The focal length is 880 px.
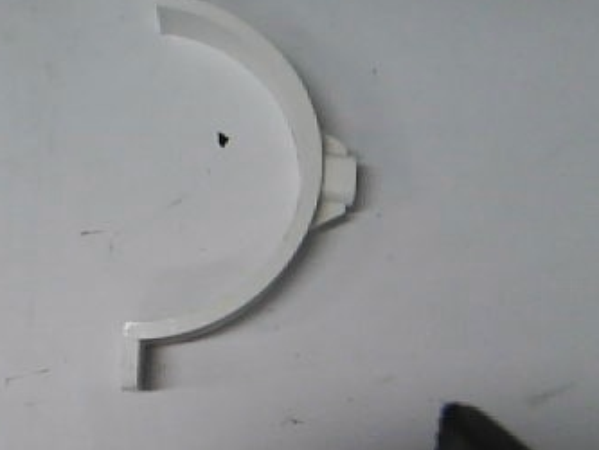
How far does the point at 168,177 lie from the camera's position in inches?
12.62

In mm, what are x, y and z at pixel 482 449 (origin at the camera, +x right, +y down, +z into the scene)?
(21, 26, 103)

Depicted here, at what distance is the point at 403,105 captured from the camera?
13.45 inches

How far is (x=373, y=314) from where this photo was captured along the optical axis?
31.4 cm

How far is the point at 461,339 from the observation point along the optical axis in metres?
0.315

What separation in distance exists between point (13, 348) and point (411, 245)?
0.480 feet

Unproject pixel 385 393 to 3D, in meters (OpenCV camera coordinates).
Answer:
(0.029, 0.058, 0.304)

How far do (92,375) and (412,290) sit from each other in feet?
0.384

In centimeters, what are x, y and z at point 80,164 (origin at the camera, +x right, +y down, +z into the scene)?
(-8.1, -2.2, 32.1)

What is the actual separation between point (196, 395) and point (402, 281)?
84 mm

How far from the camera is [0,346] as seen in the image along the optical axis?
0.299 meters

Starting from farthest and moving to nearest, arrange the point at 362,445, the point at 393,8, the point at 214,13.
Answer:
1. the point at 393,8
2. the point at 214,13
3. the point at 362,445

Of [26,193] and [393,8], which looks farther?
[393,8]

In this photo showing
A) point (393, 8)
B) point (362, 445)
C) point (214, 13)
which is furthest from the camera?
point (393, 8)

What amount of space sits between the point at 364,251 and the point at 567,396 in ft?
0.278

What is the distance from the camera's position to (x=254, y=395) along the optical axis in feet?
0.981

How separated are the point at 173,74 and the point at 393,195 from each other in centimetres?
9.4

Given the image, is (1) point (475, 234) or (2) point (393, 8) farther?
(2) point (393, 8)

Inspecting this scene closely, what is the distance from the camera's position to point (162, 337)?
0.296 metres

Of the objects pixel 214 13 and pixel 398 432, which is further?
pixel 214 13

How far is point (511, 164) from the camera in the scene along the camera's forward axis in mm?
338

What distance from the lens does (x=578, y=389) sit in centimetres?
31.3

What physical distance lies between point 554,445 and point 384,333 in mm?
67
